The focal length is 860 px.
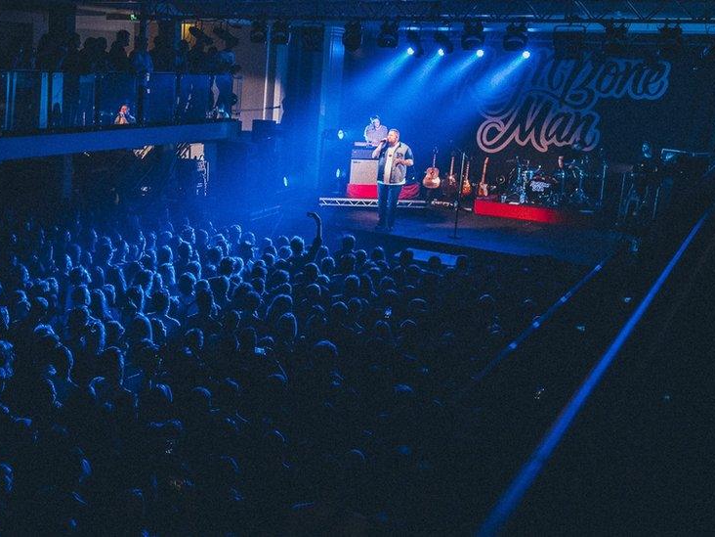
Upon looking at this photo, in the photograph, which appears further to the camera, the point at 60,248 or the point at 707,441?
the point at 60,248

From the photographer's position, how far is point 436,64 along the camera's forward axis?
20.6 meters

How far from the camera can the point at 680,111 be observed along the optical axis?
18.3 metres

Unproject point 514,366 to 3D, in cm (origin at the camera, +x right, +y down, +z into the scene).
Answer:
(106, 66, 587)

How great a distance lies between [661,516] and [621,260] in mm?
8339

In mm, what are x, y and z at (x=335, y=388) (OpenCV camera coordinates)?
(-155, 841, 5995)

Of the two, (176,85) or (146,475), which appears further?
(176,85)

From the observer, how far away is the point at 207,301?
7.93 m

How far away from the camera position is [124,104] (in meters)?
13.2

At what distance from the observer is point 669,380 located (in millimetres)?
2174

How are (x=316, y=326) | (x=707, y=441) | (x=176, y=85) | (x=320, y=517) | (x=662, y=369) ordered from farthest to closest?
(x=176, y=85), (x=316, y=326), (x=320, y=517), (x=707, y=441), (x=662, y=369)

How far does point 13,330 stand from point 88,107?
249 inches

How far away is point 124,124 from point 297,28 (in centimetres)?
685

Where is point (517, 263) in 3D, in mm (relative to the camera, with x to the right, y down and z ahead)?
(2028, -62, 10994)

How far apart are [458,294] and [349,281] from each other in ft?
3.74

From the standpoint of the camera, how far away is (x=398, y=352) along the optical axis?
259 inches

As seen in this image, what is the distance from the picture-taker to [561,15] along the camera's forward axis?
1591cm

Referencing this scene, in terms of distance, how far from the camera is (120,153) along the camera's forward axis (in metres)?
17.2

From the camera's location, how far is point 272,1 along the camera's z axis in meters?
16.9

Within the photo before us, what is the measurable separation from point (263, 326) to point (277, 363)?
54.1 inches

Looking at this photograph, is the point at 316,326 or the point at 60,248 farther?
the point at 60,248

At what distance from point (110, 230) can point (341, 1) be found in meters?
8.12

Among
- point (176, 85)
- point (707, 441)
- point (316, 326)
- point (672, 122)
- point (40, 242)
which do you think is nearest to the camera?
point (707, 441)
